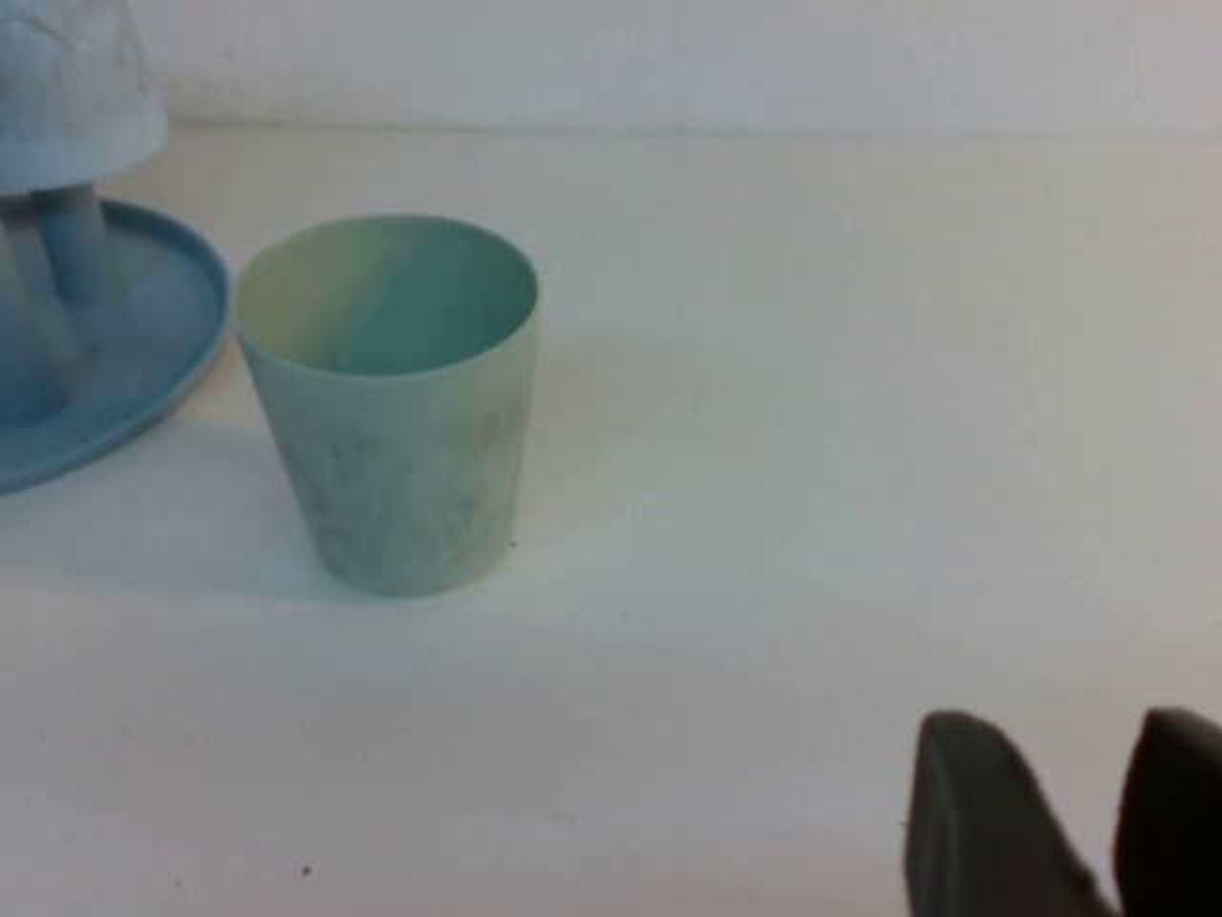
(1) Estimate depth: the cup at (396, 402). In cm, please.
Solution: 27.2
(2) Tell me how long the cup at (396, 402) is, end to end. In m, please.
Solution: 0.106
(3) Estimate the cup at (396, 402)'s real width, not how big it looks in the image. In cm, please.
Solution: 6.9
